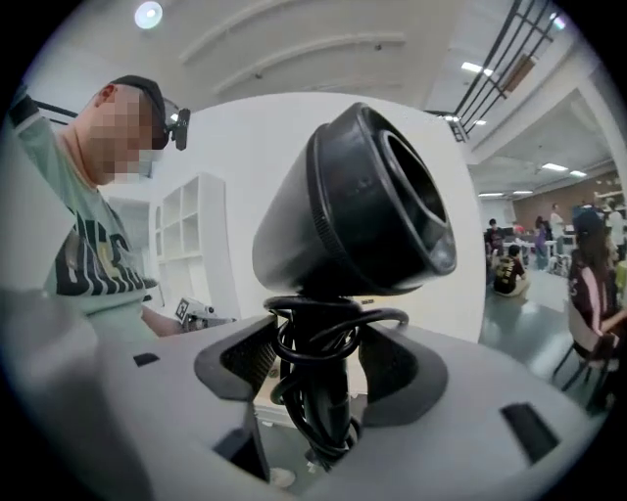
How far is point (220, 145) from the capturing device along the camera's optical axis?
1.128 m

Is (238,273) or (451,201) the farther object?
(238,273)

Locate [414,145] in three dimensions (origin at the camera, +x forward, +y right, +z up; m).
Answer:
(0.793, 0.689, 0.705)

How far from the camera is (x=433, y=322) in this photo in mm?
760

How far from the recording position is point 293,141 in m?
0.955

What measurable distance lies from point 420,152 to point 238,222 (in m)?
1.407

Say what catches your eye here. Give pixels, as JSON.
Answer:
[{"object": "black cord", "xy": [313, 341]}]

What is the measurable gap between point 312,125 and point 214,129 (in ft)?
3.821

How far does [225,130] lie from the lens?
3.715 feet

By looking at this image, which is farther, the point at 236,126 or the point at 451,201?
the point at 236,126

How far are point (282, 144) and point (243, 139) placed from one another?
0.447m

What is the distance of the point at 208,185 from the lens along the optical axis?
3.300 feet

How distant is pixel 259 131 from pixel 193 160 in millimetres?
872

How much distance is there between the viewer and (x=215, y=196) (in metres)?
1.062

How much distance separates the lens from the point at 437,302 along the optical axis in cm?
76.2

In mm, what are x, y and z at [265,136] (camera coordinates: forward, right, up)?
(1010, -409, 900)

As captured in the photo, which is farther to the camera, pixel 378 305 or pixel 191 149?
pixel 191 149

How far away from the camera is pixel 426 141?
30.55 inches
